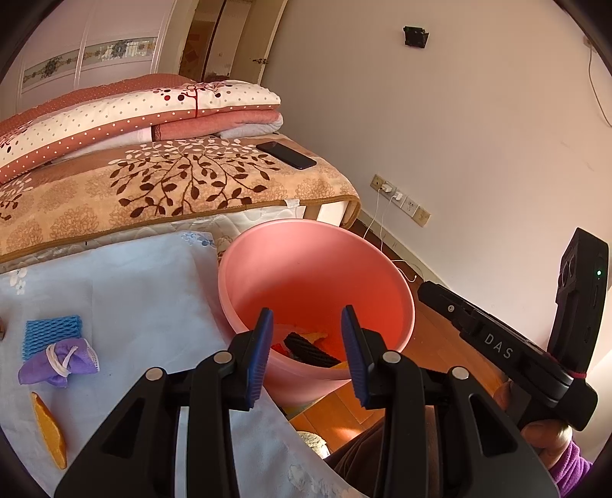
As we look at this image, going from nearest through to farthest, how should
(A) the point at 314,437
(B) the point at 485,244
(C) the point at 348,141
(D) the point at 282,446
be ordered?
1. (D) the point at 282,446
2. (A) the point at 314,437
3. (B) the point at 485,244
4. (C) the point at 348,141

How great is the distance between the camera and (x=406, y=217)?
4.090 feet

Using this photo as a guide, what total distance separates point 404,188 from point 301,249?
109.0 cm

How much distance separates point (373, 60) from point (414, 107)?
46.0 centimetres

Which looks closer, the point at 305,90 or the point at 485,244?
the point at 485,244

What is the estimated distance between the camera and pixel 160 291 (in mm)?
213

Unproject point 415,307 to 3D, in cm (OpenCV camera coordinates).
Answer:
(51.5, 25.7, 100.6)

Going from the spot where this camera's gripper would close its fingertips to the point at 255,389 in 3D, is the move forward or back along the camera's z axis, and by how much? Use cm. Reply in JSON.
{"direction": "back", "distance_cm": 5.7}

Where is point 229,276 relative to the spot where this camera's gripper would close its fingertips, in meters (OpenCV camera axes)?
(-0.081, -0.010, 0.107)

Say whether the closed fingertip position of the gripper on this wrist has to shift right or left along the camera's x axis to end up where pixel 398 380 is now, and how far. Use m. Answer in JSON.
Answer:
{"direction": "right", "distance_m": 0.030}

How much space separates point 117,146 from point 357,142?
4.430 ft

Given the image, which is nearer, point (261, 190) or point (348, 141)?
point (261, 190)

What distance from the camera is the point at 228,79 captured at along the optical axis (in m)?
2.550

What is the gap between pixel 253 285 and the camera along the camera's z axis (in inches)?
12.55

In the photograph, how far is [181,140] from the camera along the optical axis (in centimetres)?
49.0

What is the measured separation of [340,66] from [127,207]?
1683mm

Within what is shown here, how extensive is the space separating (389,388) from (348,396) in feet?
2.273

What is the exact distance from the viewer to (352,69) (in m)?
1.220

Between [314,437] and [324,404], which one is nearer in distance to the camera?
[314,437]

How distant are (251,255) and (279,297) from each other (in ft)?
0.367

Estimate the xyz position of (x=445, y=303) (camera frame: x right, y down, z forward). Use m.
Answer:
(0.105, 0.039, 0.154)

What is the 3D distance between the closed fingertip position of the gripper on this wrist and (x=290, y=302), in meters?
0.262

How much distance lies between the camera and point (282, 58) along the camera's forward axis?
1.707 m

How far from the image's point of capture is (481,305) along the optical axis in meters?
0.976

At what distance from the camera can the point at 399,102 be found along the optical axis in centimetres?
107.1

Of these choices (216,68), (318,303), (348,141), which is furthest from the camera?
(216,68)

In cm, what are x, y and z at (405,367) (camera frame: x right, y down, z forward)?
(3.4, 4.0, 7.0)
